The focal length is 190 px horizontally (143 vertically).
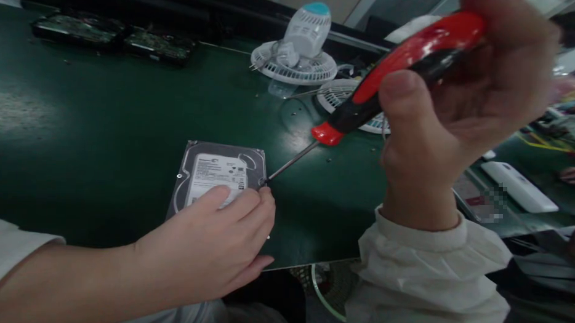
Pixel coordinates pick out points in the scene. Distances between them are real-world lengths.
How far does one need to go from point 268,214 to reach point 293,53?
41.8cm

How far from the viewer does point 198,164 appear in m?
0.207

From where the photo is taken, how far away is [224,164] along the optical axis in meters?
0.222

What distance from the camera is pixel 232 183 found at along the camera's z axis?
21.0 cm

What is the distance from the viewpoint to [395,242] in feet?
0.680

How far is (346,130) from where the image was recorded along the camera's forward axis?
153 millimetres

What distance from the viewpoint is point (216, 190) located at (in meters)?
0.142

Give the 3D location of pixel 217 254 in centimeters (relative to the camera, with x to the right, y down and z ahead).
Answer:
(-4.8, 8.5, 12.6)

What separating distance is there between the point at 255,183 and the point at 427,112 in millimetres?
169

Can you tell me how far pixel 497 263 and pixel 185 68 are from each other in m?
0.522

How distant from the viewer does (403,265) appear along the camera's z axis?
0.202 meters

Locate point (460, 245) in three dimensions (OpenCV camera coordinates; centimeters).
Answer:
(14.7, 9.8, 19.9)

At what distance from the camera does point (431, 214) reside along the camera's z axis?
0.174 meters

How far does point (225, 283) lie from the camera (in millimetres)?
141

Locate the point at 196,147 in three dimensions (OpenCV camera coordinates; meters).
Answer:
(-0.110, -0.023, 0.218)
